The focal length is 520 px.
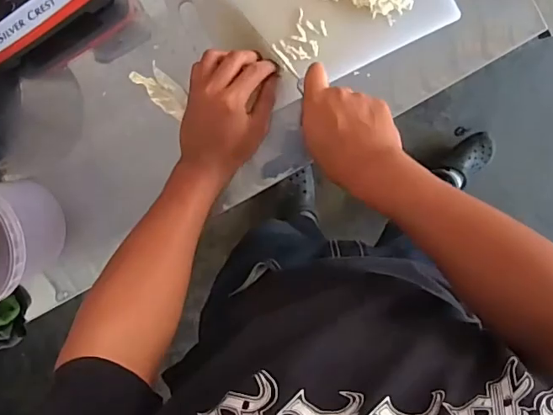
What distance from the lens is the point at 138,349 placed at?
41.1 cm

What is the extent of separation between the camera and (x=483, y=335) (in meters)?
0.381

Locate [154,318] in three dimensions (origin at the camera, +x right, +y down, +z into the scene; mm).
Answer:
(-105, 98, 436)

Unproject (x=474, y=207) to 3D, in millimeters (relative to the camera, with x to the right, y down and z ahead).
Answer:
(159, 2, 396)

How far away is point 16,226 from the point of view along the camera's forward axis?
459 millimetres

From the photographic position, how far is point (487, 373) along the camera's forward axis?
0.318 metres

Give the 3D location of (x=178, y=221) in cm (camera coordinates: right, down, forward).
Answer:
(-9.2, 1.4, 48.3)

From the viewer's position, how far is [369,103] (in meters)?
0.494

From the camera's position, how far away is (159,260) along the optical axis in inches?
17.93

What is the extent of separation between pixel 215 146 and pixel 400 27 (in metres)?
0.252

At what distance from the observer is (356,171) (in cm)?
46.8

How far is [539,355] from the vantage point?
34.1 centimetres

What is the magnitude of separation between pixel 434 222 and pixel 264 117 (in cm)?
22.3

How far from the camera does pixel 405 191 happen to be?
0.432 meters
